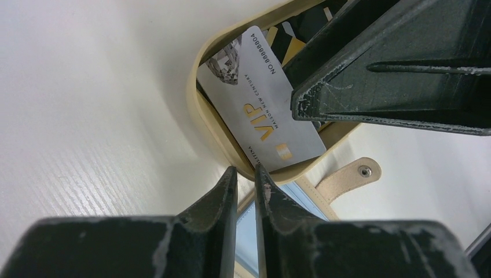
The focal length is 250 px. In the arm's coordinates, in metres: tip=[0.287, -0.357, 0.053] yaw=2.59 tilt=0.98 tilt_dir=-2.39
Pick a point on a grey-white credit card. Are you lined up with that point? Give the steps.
Grey-white credit card: pixel (242, 80)
Where the gripper would land if it went straight down: (226, 167)
Offset right in the image ~ -0.002 m
Offset up in the image ~ 0.054 m
Image right, in the arm's axes = (cos(yaw), sin(yaw)) = (cos(2.59), sin(2.59)) = (-0.852, 0.524)
Image up, in the arm's axes = (-sin(yaw), cos(yaw)) = (-0.524, -0.852)
Move = offset right * image right + offset up * image up = -0.002 * (-0.852, 0.524) + 0.054 * (-0.524, -0.852) = (-0.027, -0.047) m
Goal = tip + move = (0.287, -0.357) + (-0.027, -0.047) = (0.260, -0.404) m
Length of the move = sqrt((-0.027)**2 + (-0.047)**2) = 0.054 m
Lined up (within 0.02 m)? 0.054 >= 0.02, so no
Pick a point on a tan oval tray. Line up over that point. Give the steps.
Tan oval tray: pixel (341, 130)
Where the gripper would land if it went straight down: (226, 167)
Offset right in the image ~ 0.079 m
Offset up in the image ~ 0.028 m
Image right, in the arm's axes = (cos(yaw), sin(yaw)) = (cos(2.59), sin(2.59)) = (-0.852, 0.524)
Image up, in the arm's axes = (-sin(yaw), cos(yaw)) = (-0.524, -0.852)
Move = offset right * image right + offset up * image up = 0.079 * (-0.852, 0.524) + 0.028 * (-0.524, -0.852) = (-0.082, 0.018) m
Goal = tip + move = (0.287, -0.357) + (-0.082, 0.018) = (0.205, -0.339) m
Length of the move = sqrt((-0.082)**2 + 0.018**2) = 0.084 m
Lined up before moving (within 0.02 m)? 0.084 >= 0.02, so no
